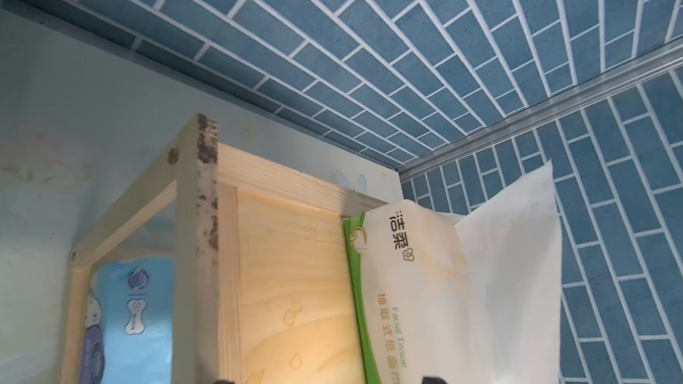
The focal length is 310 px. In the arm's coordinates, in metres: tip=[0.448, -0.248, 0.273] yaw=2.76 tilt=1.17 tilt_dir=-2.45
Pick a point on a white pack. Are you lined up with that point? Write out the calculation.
White pack: pixel (417, 289)
Where the gripper would land if lowered vertically: (247, 382)
Offset right in the image ≈ 0.068 m
Offset up in the image ≈ 0.038 m
Image right, in the arm's axes = (cos(yaw), sin(yaw)) = (cos(2.76), sin(2.76)) = (-0.928, 0.372)
Image up, in the arm's axes = (-sin(yaw), cos(yaw)) = (-0.372, -0.928)
Move = offset right * image right + offset up * image up = 0.068 * (-0.928, 0.372) + 0.038 * (-0.372, -0.928) = (-0.077, -0.010) m
Goal = tip + move = (0.448, -0.248) + (-0.077, -0.010) = (0.371, -0.258) m
Length of the move = sqrt((-0.077)^2 + (-0.010)^2) = 0.078 m
Lined up (within 0.02 m)? 0.078 >= 0.02, so no
